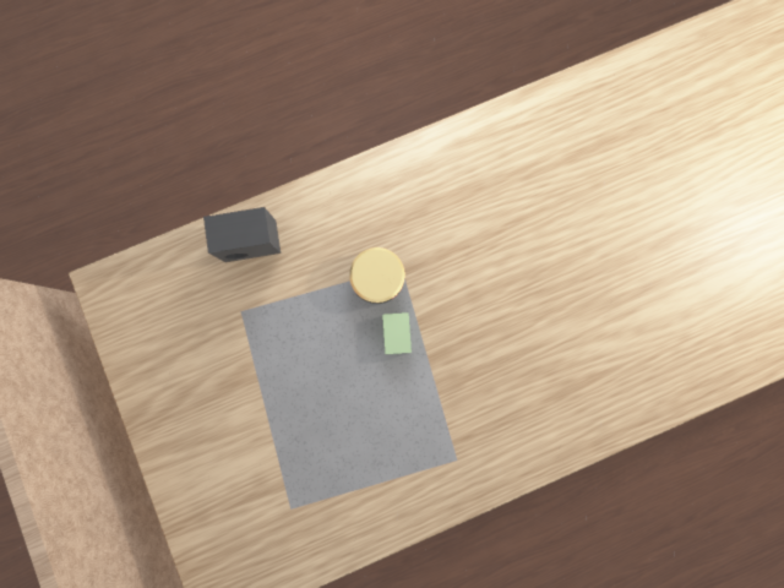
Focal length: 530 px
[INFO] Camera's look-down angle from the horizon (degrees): 84 deg
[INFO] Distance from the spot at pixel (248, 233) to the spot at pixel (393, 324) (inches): 10.0 inches
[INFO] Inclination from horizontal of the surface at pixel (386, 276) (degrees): 0 deg
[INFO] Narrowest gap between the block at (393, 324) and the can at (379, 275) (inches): 0.7 inches
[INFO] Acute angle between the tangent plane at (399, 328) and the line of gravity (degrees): 90 deg
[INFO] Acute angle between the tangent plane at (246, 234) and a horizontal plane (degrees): 0 deg
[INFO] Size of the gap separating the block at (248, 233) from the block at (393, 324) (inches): 7.5 inches
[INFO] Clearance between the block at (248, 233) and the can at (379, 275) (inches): 4.6 inches
